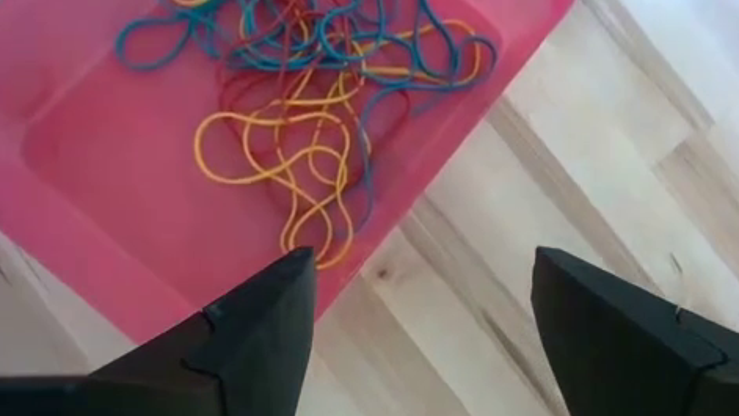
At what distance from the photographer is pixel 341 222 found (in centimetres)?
27.5

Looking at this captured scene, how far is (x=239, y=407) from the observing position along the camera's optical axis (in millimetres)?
64

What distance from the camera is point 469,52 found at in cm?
29.5

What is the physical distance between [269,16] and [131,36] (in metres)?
0.075

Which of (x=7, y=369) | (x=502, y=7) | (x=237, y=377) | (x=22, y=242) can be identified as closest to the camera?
(x=237, y=377)

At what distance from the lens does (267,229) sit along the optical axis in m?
0.275

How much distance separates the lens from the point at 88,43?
275 mm

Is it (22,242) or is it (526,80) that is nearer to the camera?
(22,242)

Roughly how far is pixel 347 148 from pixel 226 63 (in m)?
0.082

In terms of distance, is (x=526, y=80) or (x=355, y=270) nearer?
(x=355, y=270)

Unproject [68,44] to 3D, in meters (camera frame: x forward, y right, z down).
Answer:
(0.272, -0.160, -0.087)

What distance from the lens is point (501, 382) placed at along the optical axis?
0.921ft

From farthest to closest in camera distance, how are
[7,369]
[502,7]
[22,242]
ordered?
1. [502,7]
2. [7,369]
3. [22,242]

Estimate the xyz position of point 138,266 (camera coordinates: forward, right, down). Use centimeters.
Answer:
(26.7, -11.9, 3.0)

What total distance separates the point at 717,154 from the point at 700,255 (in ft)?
0.212

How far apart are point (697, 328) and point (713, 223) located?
28.5 centimetres

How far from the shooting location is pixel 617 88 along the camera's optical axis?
11.98 inches

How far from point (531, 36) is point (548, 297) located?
0.238 m

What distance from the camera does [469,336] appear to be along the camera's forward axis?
282 mm

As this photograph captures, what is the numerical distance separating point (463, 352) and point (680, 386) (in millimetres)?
225

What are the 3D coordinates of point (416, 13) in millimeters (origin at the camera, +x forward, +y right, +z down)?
(295, 28, -115)

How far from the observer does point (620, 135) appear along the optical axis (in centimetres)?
30.2

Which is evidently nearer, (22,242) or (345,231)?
(22,242)
